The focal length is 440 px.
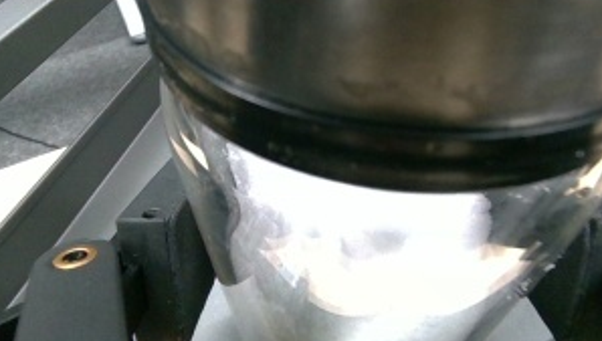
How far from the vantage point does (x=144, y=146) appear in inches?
9.64

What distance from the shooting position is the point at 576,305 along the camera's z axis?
0.076 m

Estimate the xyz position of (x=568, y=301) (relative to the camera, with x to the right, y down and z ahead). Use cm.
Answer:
(4.8, 2.4, 7.7)

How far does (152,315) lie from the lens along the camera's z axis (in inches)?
3.08

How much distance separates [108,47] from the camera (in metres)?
1.614

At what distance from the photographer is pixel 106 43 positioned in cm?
162.7

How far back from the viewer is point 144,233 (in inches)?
2.93

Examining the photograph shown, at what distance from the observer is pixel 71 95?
1.440m

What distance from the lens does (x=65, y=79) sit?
149.4cm

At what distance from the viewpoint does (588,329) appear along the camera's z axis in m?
0.078
